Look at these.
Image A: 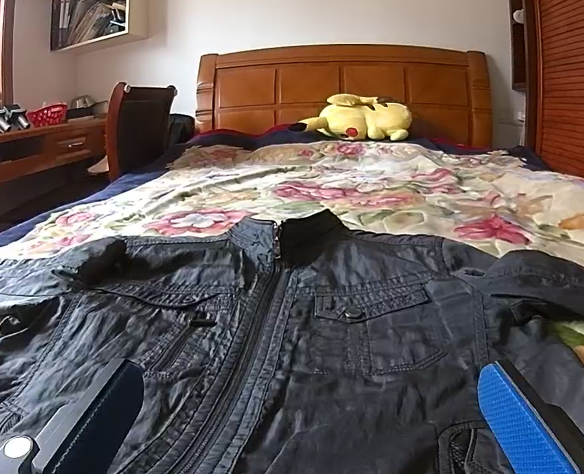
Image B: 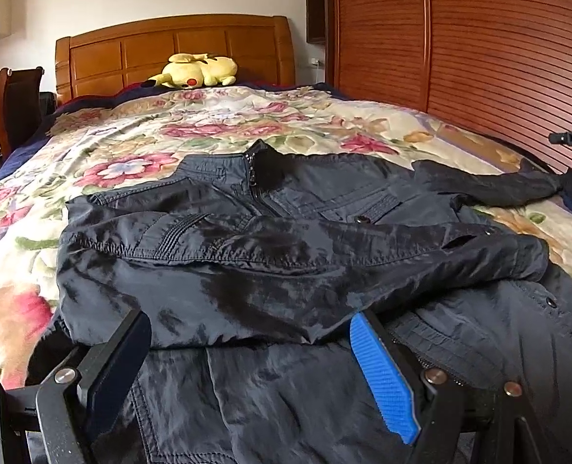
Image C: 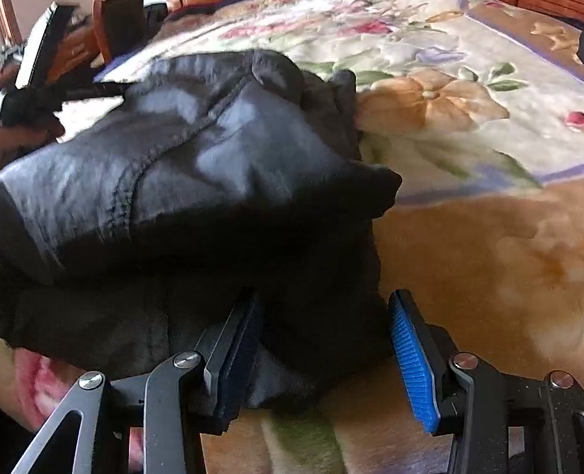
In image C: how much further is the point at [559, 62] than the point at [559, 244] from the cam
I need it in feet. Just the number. 0.5
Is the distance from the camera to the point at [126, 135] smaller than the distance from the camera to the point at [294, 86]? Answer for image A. Yes
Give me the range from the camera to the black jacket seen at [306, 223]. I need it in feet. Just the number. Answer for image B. 1.1
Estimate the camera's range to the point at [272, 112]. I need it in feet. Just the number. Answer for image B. 3.4
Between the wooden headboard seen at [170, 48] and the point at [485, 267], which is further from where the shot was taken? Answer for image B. wooden headboard seen at [170, 48]
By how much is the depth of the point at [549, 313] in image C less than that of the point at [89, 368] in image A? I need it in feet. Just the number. 0.5
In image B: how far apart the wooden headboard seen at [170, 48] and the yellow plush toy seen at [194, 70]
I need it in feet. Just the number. 1.0
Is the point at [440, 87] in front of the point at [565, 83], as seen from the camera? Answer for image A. No
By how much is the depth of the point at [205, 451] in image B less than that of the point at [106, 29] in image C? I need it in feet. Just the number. 3.2
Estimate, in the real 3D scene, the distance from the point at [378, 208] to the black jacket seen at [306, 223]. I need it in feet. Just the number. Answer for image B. 0.4
